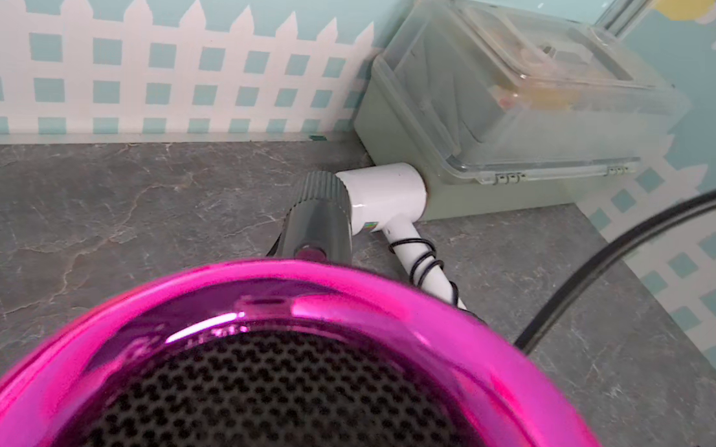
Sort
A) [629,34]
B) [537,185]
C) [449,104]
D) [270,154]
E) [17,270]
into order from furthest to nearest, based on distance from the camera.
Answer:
[629,34] → [537,185] → [270,154] → [449,104] → [17,270]

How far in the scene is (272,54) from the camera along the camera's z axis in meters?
0.53

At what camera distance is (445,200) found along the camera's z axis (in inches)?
23.08

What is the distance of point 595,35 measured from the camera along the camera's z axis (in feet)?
2.35

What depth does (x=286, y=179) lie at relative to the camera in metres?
0.56

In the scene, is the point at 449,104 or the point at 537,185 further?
the point at 537,185

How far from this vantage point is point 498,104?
49.2 cm

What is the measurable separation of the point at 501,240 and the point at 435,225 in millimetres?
111

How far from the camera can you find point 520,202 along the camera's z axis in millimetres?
714

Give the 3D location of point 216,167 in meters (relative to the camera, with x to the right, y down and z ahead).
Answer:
(-0.176, -0.066, 0.513)

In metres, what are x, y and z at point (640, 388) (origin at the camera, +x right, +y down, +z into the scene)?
(0.338, 0.189, 0.631)

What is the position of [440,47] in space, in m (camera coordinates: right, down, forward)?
(0.092, -0.196, 0.532)

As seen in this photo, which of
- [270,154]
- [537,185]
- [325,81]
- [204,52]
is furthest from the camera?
[537,185]

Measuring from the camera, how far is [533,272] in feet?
2.22

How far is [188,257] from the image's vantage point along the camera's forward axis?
42.7cm

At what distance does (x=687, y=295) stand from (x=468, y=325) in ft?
2.84

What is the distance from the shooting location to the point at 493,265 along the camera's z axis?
0.65m

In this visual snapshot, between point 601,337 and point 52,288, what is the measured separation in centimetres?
66.6

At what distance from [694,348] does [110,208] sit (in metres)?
0.81

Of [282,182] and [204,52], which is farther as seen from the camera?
[282,182]

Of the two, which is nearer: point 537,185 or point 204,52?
point 204,52

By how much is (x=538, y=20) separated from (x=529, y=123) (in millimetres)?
211

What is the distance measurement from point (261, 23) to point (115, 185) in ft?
0.81
